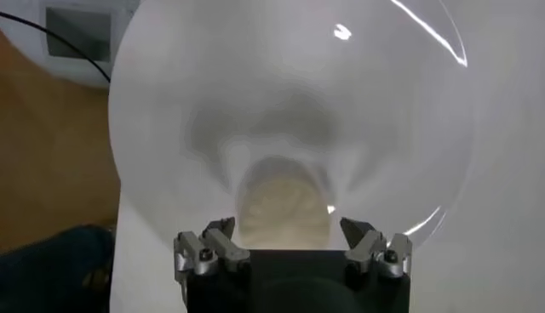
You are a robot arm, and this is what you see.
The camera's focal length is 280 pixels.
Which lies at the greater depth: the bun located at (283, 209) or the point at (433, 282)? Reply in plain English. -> That's the point at (433, 282).
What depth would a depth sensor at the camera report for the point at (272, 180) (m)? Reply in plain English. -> Maybe 0.254m.
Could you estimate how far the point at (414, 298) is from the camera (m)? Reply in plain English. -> Depth: 0.282m.
